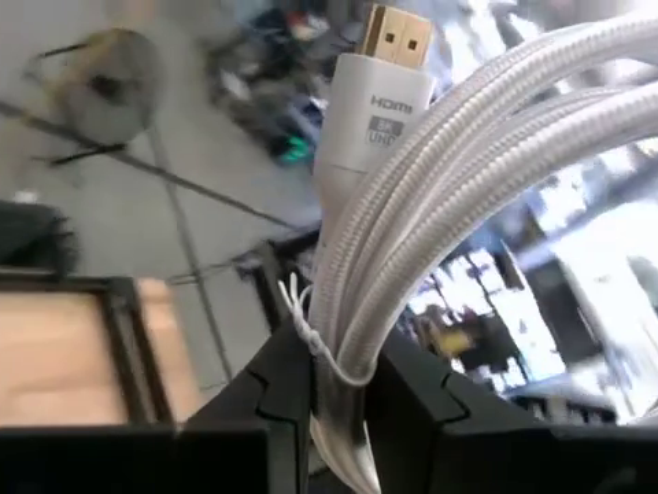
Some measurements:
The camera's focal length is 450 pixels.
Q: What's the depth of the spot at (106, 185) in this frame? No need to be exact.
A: 231 centimetres
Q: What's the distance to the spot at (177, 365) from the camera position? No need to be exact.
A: 74 centimetres
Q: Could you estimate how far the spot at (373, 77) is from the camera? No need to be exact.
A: 9 centimetres
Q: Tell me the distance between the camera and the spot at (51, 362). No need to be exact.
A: 52 centimetres
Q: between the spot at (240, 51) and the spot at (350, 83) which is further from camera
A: the spot at (240, 51)
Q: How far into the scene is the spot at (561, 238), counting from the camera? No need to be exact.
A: 367 centimetres
